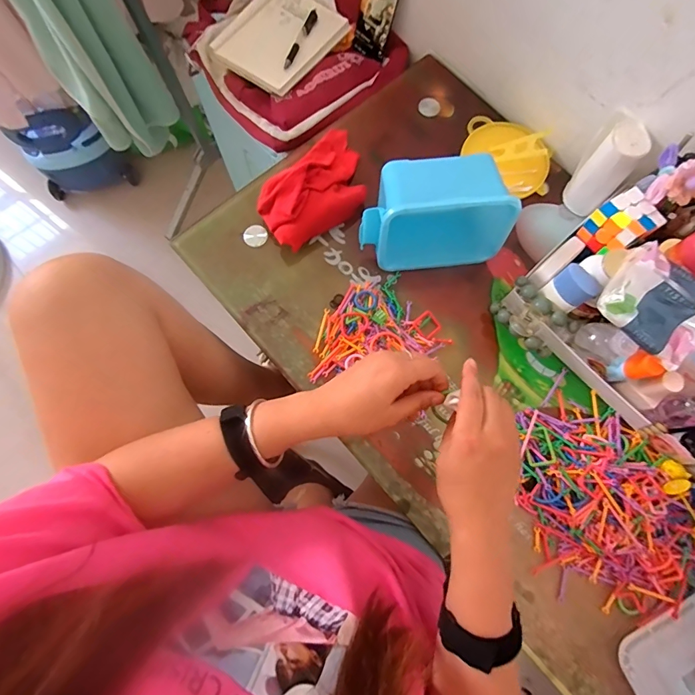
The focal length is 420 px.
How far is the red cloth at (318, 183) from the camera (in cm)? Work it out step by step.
Opposite edges: (266, 227), (358, 154)
Real size ≈ 16.9 cm
Apparent size = √((358 - 266)² + (227 - 154)²) = 117 px
Distance = focal length × real size / apparent size = 420 × 16.9 / 117 = 60.7 cm
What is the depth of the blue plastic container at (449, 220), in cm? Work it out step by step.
Opposite edges: (363, 213), (520, 213)
Real size ≈ 21.2 cm
Apparent size = 520 - 363 = 157 px
Distance = focal length × real size / apparent size = 420 × 21.2 / 157 = 56.7 cm
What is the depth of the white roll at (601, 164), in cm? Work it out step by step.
Opposite edges: (641, 122), (566, 209)
Real size ≈ 15.8 cm
Apparent size = √((641 - 566)² + (209 - 122)²) = 115 px
Distance = focal length × real size / apparent size = 420 × 15.8 / 115 = 57.7 cm
